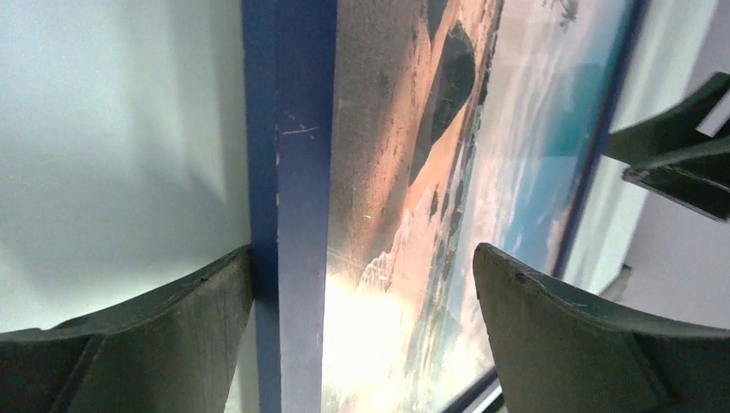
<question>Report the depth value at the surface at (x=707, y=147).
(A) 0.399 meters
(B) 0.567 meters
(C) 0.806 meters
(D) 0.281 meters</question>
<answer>(D) 0.281 meters</answer>
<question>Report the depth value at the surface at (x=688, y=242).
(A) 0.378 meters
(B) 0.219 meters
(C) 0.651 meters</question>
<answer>(C) 0.651 meters</answer>
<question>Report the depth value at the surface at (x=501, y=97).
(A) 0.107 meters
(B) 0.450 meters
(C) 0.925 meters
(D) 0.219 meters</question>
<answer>(D) 0.219 meters</answer>
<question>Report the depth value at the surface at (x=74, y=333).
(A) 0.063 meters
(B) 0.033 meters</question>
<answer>(A) 0.063 meters</answer>
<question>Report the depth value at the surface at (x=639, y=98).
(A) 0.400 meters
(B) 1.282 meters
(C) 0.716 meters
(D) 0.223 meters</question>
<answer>(A) 0.400 meters</answer>
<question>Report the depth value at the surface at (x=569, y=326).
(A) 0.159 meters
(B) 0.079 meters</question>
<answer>(B) 0.079 meters</answer>
